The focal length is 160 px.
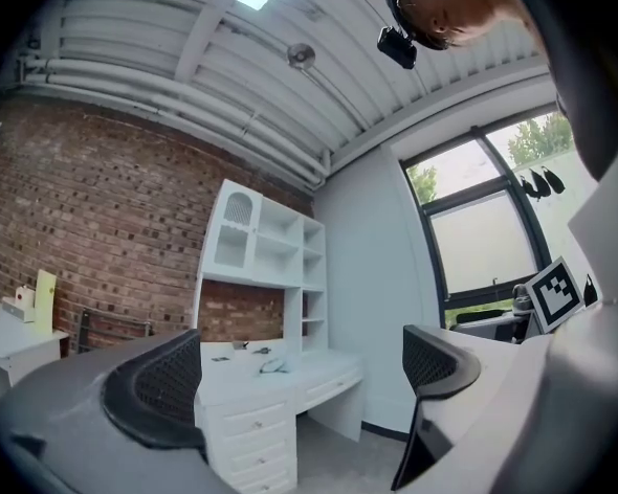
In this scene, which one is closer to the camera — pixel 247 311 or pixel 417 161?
pixel 247 311

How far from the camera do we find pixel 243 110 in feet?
4.117

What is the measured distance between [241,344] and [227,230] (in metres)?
0.770

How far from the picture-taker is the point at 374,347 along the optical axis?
1.027 m

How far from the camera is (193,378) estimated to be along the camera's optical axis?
0.226 ft

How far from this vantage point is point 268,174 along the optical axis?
1711 mm

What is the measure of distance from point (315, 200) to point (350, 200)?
564 millimetres

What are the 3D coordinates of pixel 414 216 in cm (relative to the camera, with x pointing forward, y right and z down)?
(111.8, 83.0, -24.8)

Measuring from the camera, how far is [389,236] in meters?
1.232

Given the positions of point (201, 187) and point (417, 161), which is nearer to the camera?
point (201, 187)

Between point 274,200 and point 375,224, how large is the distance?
1058mm

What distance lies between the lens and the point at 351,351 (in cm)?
114.1

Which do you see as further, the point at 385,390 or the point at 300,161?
the point at 300,161

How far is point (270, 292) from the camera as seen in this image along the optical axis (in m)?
1.334

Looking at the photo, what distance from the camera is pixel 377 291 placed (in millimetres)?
1168

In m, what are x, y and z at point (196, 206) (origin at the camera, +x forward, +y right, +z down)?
(1.075, -0.883, -0.325)

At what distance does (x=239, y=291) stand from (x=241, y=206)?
2.112 feet

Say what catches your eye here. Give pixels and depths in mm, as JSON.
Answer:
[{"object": "pouch", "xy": [271, 366], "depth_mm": 670}]
